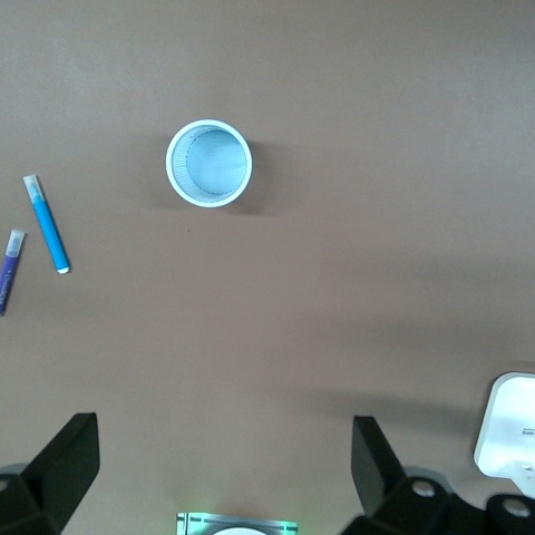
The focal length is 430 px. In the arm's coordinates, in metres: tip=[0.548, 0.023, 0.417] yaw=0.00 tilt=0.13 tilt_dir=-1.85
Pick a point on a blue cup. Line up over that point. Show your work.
Blue cup: at (208, 164)
Spot straight below the gripper: (258, 239)
Offset right in the picture: about -0.061 m
Offset up in the picture: about 0.098 m
Picture right, in the arm's axes = (cos(yaw), sin(yaw)) = (cos(0.00), sin(0.00)) = (1.000, 0.000)
Picture up, in the arm's axes = (-sin(yaw), cos(yaw)) = (0.000, 1.000)
Move = offset right * picture right + offset up * picture up = -0.061 * (1.000, 0.000) + 0.098 * (0.000, 1.000) = (-0.061, 0.098) m
Goal = tip + move = (0.548, 0.023) + (-0.061, 0.098) = (0.487, 0.121) m
Distance to move = sqrt((-0.061)^2 + 0.098^2) = 0.115 m
Already lined up (within 0.02 m)? 0.115 >= 0.02, so no
